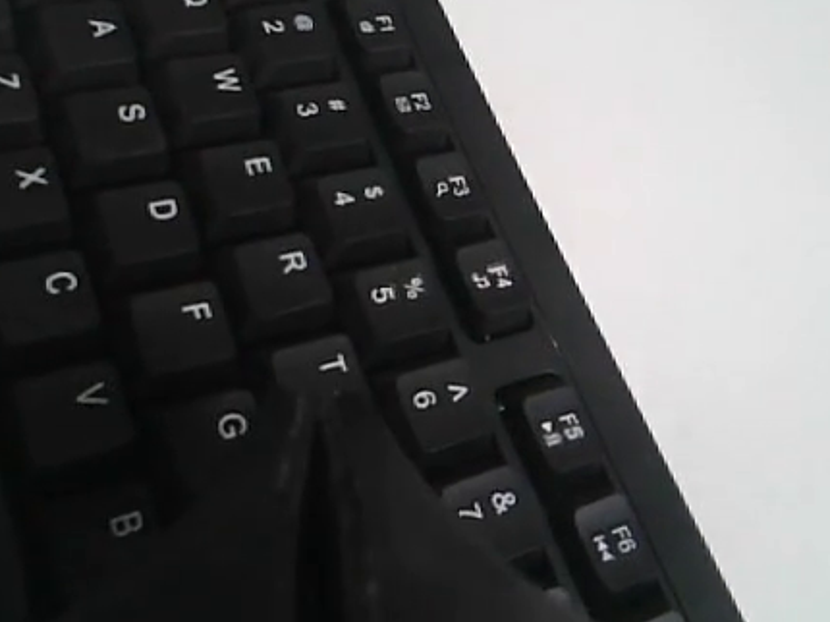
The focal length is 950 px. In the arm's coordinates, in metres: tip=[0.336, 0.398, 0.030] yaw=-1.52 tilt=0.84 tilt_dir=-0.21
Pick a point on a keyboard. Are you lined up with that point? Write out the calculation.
Keyboard: pixel (82, 151)
Spot straight below the gripper: (271, 536)
Offset right in the image ≈ -0.033 m
Offset up in the image ≈ 0.059 m
Image right, in the arm's axes = (cos(yaw), sin(yaw)) = (cos(-1.52), sin(-1.52)) = (0.051, -0.999)
Image up, in the arm's axes = (-sin(yaw), cos(yaw)) = (0.999, 0.051)
Move = offset right · image right + offset up · image up = -0.033 · (0.051, -0.999) + 0.059 · (0.999, 0.051) = (0.057, 0.036) m
Target = tip + move = (0.336, 0.398) + (0.057, 0.036) = (0.393, 0.434) m
Distance to move = √(0.057² + 0.036²) = 0.067 m
Lined up (within 0.02 m)? 0.067 ≥ 0.02, so no
